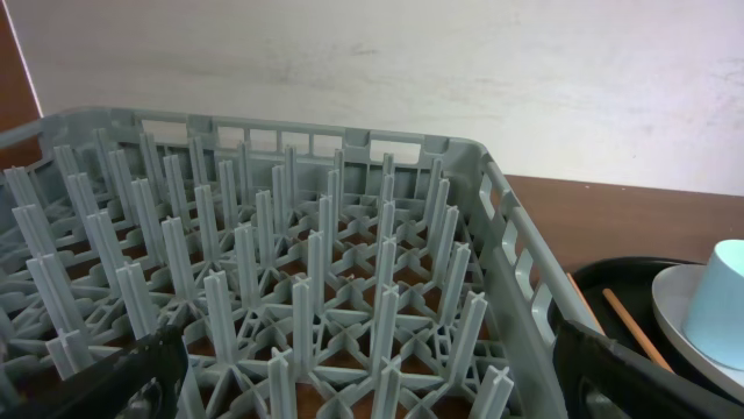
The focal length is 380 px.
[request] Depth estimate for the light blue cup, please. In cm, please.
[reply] around 29.9 centimetres
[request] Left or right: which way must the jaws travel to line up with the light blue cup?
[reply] right
